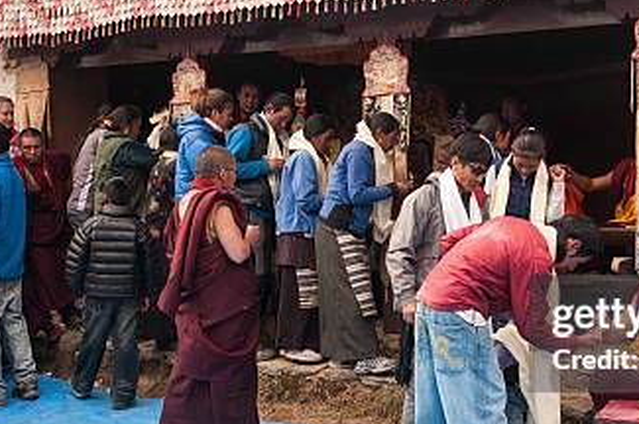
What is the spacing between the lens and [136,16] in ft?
25.7

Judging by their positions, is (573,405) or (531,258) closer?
(531,258)

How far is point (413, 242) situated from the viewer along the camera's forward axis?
4.66 m

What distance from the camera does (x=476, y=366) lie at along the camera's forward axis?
403 centimetres

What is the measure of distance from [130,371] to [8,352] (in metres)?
1.20

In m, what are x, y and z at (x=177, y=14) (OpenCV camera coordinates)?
(-1.19, -1.68, 7.58)

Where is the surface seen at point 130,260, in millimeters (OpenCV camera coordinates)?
(-1266, 326, 6115)

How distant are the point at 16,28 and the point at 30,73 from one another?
592 millimetres

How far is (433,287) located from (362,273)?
1.81m

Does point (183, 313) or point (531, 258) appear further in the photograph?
point (183, 313)

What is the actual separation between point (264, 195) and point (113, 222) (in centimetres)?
110

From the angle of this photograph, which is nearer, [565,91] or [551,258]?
[551,258]

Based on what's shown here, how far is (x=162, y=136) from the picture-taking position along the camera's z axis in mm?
7596

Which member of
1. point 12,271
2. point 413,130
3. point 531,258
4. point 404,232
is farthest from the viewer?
point 413,130

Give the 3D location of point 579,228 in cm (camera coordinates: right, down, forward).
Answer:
(142, 9, 466)

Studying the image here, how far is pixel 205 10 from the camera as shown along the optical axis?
7.38m

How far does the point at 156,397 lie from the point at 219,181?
7.67ft

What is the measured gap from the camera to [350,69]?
10483mm

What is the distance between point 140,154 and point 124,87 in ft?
13.5

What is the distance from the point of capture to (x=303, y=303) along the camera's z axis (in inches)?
246

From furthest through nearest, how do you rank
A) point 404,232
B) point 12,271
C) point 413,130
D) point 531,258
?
point 413,130
point 12,271
point 404,232
point 531,258

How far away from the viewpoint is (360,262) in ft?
19.4

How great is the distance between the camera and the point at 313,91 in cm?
1065
